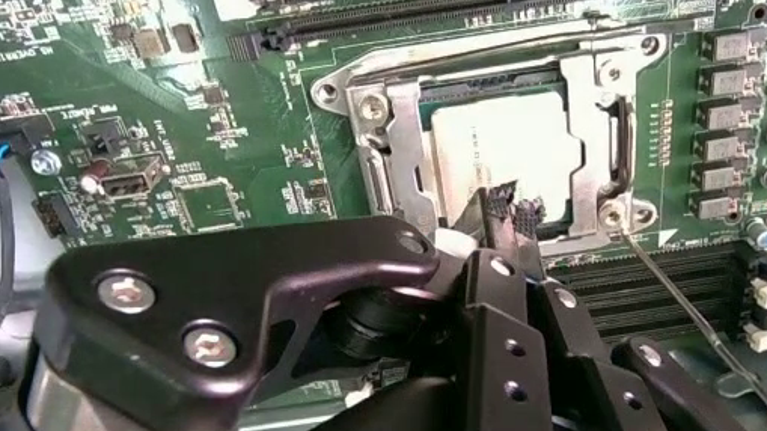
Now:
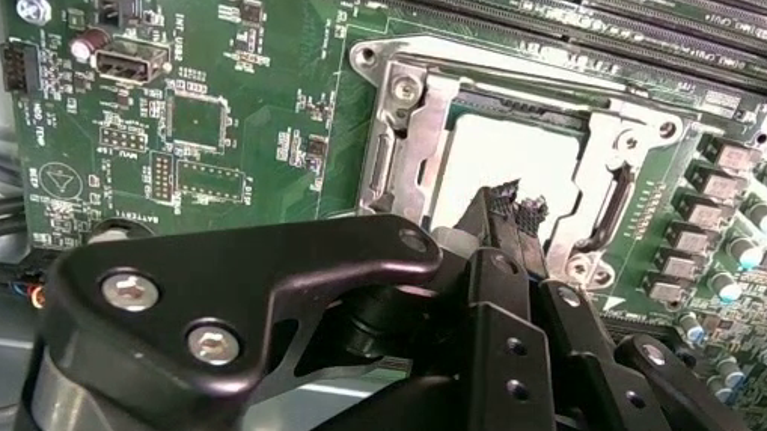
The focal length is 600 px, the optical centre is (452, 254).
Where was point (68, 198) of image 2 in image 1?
hidden
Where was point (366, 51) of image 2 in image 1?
[326, 87]
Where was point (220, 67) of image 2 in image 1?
[208, 151]
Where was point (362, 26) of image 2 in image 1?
[312, 66]
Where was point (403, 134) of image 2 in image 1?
[388, 150]
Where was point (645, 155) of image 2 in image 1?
[636, 80]
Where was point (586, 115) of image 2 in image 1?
[556, 64]
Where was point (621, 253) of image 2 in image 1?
[654, 185]
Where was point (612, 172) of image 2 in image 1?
[607, 110]
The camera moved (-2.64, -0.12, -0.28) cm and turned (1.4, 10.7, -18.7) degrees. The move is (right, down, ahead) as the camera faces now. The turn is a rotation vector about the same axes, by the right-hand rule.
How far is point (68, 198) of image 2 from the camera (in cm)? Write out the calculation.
Match in image 1: hidden, so can't triangulate
Depth by eye ≈ 18.5 cm
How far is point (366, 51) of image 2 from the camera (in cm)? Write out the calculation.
Match in image 1: (326, 87)
Lens distortion: small
Without the rotation = (326, 87) rotated by (-1.4, -10.7, 18.7) degrees = (269, 43)
Parallax in x = 269 - 366 = -97 px
Pixels from centre = 269 - 452 = -183 px
Depth = (focal length · move right - pixels from centre · move ahead) / parallax = (600 · (-2.64) - (-183) · (-0.28)) / (-97) = (-1584 - 51.24) / (-97) = -1635.24 / (-97) = 16.9 cm
